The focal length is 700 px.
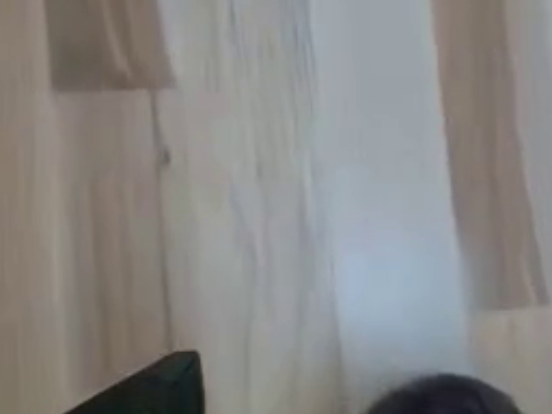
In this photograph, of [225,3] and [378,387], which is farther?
[225,3]

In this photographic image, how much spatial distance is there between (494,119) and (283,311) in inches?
3.98

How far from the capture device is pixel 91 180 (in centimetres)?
23.8

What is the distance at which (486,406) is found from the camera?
0.19 meters

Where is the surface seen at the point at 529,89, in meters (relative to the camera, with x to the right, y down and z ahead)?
(0.092, -0.042, 0.249)

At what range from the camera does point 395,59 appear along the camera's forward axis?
249mm

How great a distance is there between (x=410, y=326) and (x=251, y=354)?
0.178 feet

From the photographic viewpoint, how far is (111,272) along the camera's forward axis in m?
0.23

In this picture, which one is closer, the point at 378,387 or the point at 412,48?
the point at 378,387

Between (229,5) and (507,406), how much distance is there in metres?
0.16

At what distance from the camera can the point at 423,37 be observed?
25.1cm

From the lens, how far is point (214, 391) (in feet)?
0.74

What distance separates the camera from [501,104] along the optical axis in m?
0.25

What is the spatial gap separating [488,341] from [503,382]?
0.049 feet

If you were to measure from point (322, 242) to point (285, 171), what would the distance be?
0.03m

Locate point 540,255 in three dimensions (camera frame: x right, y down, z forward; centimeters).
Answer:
(9.3, 1.7, 23.8)

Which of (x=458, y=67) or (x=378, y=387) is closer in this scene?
(x=378, y=387)

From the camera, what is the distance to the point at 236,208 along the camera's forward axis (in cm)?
23.8

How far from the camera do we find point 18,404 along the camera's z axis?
22.4 centimetres

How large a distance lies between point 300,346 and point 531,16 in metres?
0.15

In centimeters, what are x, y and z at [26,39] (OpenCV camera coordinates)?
(-8.1, -5.5, 24.6)
